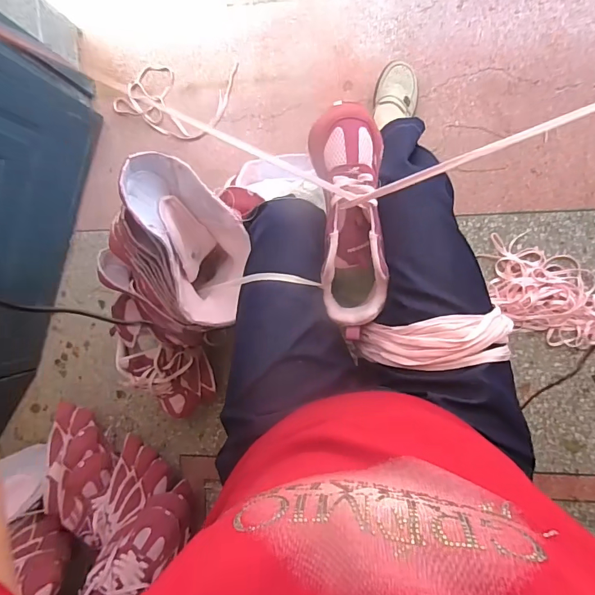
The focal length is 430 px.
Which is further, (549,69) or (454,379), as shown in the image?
(549,69)

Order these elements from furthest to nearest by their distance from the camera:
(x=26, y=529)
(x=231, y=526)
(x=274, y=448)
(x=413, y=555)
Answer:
(x=26, y=529) > (x=274, y=448) > (x=231, y=526) > (x=413, y=555)

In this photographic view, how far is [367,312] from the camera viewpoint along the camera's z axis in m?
0.531

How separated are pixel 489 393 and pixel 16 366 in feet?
3.476

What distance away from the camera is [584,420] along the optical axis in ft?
2.900

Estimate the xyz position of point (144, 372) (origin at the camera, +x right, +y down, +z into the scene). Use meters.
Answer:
(-0.296, 0.144, 0.829)

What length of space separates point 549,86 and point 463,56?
0.190 metres

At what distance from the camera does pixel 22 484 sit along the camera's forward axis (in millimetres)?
1046

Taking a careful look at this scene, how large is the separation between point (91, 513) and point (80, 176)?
75.3 cm

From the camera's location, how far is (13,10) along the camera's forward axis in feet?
2.925

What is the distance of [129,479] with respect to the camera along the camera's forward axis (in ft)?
3.073

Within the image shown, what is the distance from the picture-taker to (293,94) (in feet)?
3.193

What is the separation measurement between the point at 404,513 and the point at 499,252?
2.571 ft

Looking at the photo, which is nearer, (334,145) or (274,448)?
(274,448)

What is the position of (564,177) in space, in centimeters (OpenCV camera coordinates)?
(55.6, -25.0, 88.5)

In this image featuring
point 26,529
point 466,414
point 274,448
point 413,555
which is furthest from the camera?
point 26,529

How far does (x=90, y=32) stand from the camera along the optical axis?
1.084m

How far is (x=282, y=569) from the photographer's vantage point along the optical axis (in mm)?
200

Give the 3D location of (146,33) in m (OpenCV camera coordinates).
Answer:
(-0.378, -0.661, 1.064)

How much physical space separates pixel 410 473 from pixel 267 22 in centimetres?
106.0

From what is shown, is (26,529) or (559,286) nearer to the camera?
(559,286)

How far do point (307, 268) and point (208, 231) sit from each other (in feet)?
0.603

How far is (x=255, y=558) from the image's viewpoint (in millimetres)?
203
